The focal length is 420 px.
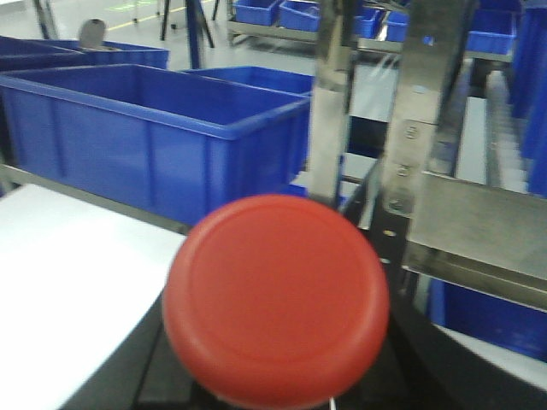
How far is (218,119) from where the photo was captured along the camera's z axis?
0.927 metres

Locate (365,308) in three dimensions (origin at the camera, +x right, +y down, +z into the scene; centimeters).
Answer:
(1.7, 2.1, 7.6)

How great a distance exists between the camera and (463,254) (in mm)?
377

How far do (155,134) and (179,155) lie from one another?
45 millimetres

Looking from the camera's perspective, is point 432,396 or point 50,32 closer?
point 432,396

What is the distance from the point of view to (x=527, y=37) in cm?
62.2

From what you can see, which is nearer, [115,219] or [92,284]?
[92,284]

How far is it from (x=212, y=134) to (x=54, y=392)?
33.0cm

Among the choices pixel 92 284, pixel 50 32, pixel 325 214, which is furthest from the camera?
pixel 50 32

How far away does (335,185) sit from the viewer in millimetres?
525

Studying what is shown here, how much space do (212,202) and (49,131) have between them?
0.316 meters

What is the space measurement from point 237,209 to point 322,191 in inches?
17.65

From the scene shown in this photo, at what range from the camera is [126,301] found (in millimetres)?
468

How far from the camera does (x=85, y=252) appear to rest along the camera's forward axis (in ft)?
1.753

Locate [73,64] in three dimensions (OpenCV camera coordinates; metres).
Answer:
(-0.469, -0.299, 1.015)

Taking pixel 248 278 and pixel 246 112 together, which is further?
pixel 246 112

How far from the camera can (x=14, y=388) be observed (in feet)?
1.239

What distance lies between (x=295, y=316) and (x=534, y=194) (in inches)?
14.30

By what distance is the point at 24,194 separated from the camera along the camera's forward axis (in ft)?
2.076

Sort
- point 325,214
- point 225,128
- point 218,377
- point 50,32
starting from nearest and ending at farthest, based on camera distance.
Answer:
point 218,377 → point 325,214 → point 225,128 → point 50,32

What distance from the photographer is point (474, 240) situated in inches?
14.45

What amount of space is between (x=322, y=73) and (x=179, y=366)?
16.19 inches

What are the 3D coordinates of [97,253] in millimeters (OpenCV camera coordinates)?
(-218, 79, 534)
